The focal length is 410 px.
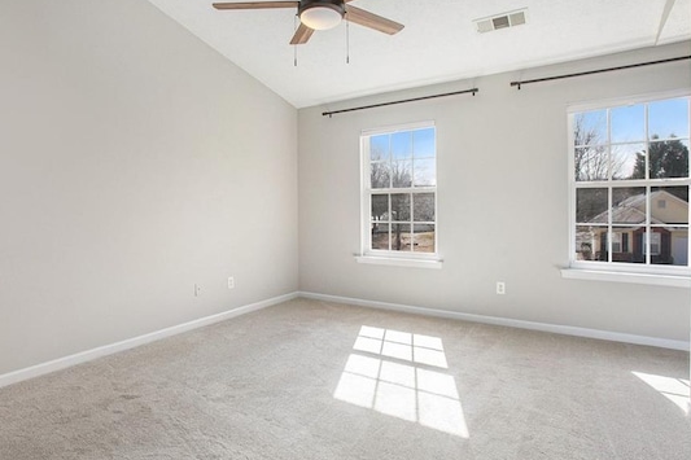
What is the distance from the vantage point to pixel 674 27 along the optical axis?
316cm

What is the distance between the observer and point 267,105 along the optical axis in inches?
190

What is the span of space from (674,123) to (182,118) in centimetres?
425

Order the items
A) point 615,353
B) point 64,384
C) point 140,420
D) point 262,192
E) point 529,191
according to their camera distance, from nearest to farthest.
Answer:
1. point 140,420
2. point 64,384
3. point 615,353
4. point 529,191
5. point 262,192

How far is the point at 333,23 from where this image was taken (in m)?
2.52

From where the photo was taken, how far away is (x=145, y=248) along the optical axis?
3516mm

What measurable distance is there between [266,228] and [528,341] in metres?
2.98

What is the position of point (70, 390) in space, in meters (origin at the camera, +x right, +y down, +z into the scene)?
(-1.79, 1.05, 2.57)

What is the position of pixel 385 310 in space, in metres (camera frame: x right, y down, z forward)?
(0.45, 0.92, 4.71)

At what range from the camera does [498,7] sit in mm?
3141

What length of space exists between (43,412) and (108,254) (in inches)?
50.9

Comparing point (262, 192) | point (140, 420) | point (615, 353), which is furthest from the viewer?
point (262, 192)

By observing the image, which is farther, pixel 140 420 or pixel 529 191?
pixel 529 191

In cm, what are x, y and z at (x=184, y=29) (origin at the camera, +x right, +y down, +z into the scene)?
(-153, -191, 378)

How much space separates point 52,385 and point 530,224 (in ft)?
13.4

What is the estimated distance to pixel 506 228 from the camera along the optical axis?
13.4 feet

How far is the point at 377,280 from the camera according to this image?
191 inches

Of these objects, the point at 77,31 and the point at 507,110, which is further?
the point at 507,110

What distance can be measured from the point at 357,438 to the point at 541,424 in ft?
3.29

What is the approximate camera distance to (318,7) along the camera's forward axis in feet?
7.74

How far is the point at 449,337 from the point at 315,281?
2072mm

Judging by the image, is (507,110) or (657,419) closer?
(657,419)

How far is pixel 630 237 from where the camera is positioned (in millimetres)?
3705
